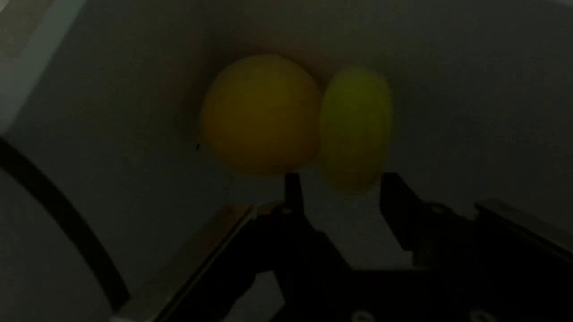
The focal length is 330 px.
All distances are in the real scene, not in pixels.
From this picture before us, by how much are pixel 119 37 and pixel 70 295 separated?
11.0 cm

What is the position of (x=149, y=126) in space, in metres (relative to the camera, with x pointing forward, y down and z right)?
(0.153, -0.016, -0.064)

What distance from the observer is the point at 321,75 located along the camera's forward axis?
0.560 feet

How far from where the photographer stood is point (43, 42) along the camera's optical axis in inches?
3.70

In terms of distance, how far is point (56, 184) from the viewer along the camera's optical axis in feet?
0.360

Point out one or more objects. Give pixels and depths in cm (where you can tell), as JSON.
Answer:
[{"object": "orange plushie", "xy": [262, 114], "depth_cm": 15.6}, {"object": "black cable", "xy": [67, 224]}, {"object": "yellow-green maize", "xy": [356, 128], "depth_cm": 14.2}]

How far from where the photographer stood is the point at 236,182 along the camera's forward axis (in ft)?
1.082

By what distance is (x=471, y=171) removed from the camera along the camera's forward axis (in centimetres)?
19.1

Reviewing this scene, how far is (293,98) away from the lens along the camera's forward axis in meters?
0.158

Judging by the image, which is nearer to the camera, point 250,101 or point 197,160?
point 250,101

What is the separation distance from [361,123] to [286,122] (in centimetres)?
3.6

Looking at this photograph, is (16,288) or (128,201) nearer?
(16,288)

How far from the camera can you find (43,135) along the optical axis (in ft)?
0.323

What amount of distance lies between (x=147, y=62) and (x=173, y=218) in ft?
0.370

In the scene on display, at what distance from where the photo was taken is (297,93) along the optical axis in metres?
0.160

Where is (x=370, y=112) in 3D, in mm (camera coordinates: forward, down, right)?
(140, -21, 36)

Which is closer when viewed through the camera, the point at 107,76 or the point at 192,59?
the point at 107,76

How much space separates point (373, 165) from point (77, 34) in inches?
4.85
